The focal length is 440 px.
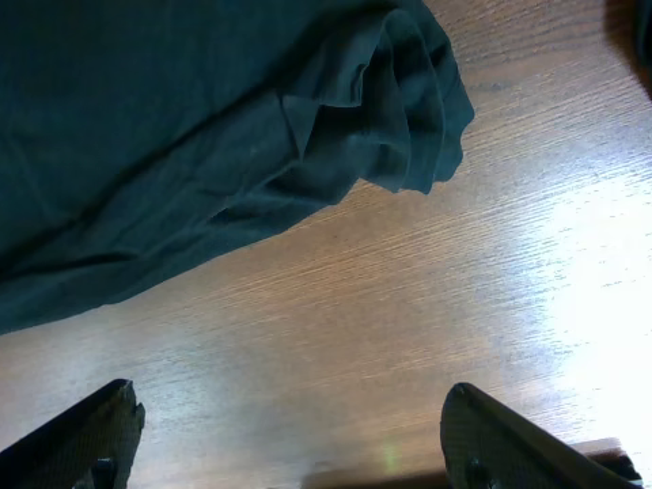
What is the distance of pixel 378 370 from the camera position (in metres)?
0.363

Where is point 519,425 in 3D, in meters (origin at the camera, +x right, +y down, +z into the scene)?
(0.031, 0.030, 0.074)

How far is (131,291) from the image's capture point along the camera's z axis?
33.3 cm

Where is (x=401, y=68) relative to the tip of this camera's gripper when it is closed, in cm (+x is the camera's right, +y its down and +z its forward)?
(4.8, -13.0, 14.7)

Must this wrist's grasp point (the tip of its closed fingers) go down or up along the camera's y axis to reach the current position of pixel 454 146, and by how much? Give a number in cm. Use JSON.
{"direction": "up", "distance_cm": 9.3}

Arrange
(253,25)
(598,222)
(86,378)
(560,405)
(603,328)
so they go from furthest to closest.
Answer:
(86,378) → (560,405) → (603,328) → (598,222) → (253,25)

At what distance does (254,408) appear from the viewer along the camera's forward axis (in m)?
0.393

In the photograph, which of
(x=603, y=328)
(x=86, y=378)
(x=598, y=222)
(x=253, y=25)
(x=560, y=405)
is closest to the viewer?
(x=253, y=25)

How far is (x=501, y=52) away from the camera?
0.846 feet

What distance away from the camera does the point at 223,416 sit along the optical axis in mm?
402

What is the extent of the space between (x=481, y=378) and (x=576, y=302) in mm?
91

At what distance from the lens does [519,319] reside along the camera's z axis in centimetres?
33.2

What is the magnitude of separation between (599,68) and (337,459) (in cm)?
36.5

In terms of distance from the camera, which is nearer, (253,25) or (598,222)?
(253,25)

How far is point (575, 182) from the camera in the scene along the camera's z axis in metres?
0.287

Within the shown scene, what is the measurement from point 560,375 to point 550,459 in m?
0.329

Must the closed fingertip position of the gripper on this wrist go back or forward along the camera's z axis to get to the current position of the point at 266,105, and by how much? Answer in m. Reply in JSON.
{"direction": "forward", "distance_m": 0.172}

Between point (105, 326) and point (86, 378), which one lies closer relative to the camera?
point (105, 326)

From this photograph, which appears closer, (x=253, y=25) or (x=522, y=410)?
(x=253, y=25)

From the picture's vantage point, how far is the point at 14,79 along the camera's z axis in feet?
0.918

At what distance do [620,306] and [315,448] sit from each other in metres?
0.273

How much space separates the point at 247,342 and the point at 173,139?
174 mm

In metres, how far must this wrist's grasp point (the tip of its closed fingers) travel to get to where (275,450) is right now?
0.360

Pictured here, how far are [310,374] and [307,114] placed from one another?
216mm

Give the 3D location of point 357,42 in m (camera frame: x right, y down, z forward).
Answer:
(0.016, -0.107, 0.235)

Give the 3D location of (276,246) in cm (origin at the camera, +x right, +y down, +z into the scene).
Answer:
(-3.7, 0.1, 32.3)

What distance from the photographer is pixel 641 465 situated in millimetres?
381
